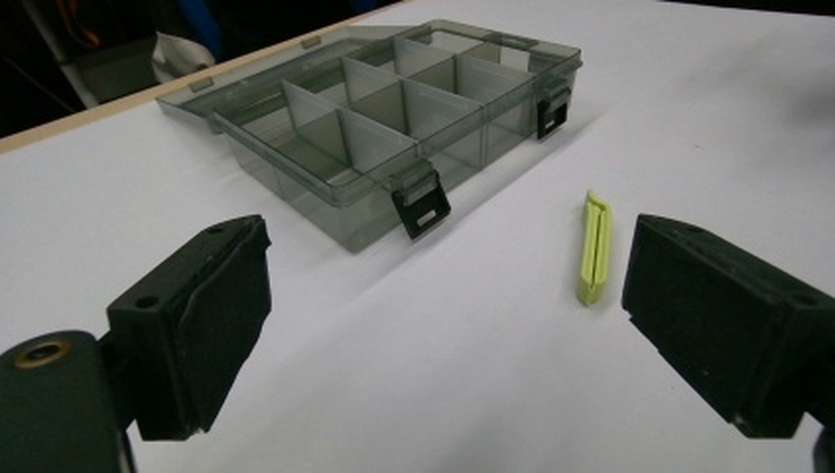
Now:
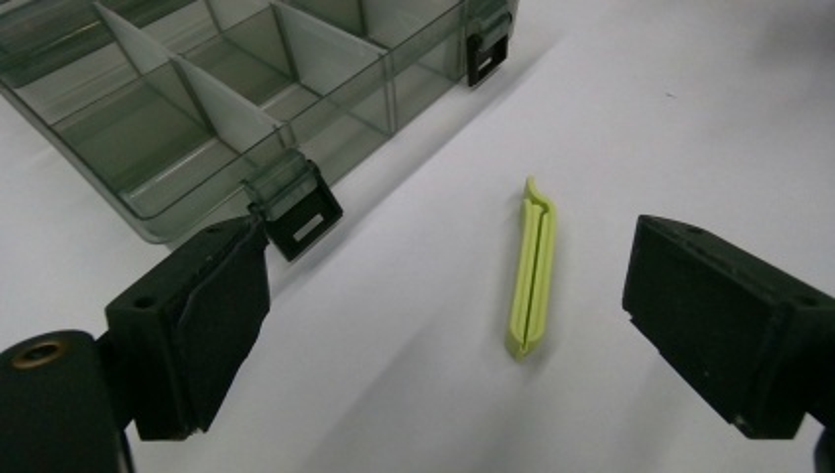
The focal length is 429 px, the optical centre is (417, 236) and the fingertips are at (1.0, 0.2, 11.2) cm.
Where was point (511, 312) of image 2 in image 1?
[580, 269]
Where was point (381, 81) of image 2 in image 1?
[479, 124]
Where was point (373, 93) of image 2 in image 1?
[473, 132]
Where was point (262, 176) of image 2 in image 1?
[404, 173]
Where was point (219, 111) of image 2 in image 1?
[363, 143]
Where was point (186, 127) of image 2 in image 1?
[329, 161]
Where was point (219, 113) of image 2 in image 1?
[362, 145]
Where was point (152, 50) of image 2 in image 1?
[321, 105]
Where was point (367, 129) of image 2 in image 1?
[462, 165]
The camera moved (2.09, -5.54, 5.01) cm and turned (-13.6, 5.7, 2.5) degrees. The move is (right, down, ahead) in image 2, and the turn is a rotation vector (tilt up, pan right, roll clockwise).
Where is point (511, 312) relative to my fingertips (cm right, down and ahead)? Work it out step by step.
In image 1: (580, 269)
Lens distortion: small
Corrected for the turn = (580, 269) rotated by (13.6, -5.7, -2.5) degrees = (533, 161)
Disparity in y = 161 − 312 = -151 px
Pixels from centre = 161 − 236 = -75 px
Depth = (focal length × move down − pixels from centre × move ahead) / disparity = (429 × (-5.54) − (-75) × 5.01) / (-151) = (-2376.66 − (-375.75)) / (-151) = -2000.91 / (-151) = 13.3 cm
Right of the camera = (x − centre x) × depth / focal length = (511 − 417) × 13.3 / 429 = 2.9 cm
Down from the camera = (y − centre y) × depth / focal length = (312 − 236) × 13.3 / 429 = 2.4 cm
From the fingertips = (right, down, depth) − fingertips = (2.9, 2.4, 13.3) − (1.0, 0.2, 11.2) = (1.9, 2.2, 2.1) cm
If I closed now, would that point be between the fingertips? no
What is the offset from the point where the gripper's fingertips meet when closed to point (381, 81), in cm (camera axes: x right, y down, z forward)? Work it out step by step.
In image 1: (479, 124)
Lens distortion: small
Corrected for the turn = (479, 124) rotated by (13.6, -5.7, -2.5) degrees = (432, 5)
Disparity in y = 5 − 81 = -76 px
Pixels from centre = 5 − 236 = -231 px
Depth = (focal length × move down − pixels from centre × move ahead) / disparity = (429 × (-5.54) − (-231) × 5.01) / (-76) = (-2376.66 − (-1157.31)) / (-76) = -1219.35 / (-76) = 16.0 cm
Right of the camera = (x − centre x) × depth / focal length = (381 − 417) × 16.0 / 429 = -1.3 cm
Down from the camera = (y − centre y) × depth / focal length = (81 − 236) × 16.0 / 429 = -5.8 cm
From the fingertips = (right, down, depth) − fingertips = (-1.3, -5.8, 16.0) − (1.0, 0.2, 11.2) = (-2.3, -6.0, 4.8) cm
If I closed now, would that point be between the fingertips? no
